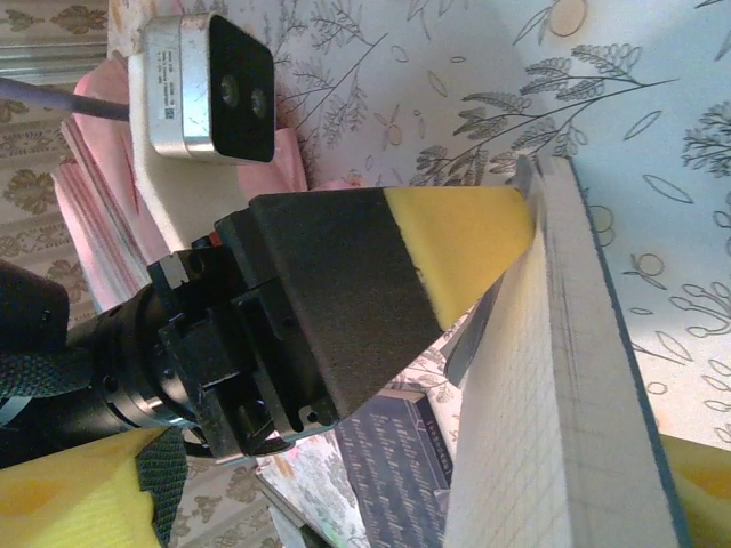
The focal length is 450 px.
pixel (x=377, y=267) camera distance:
101 mm
straight-line distance pixel (x=473, y=212) to pixel (x=95, y=271):
280 mm
camera depth of pixel (x=194, y=323):
118 mm
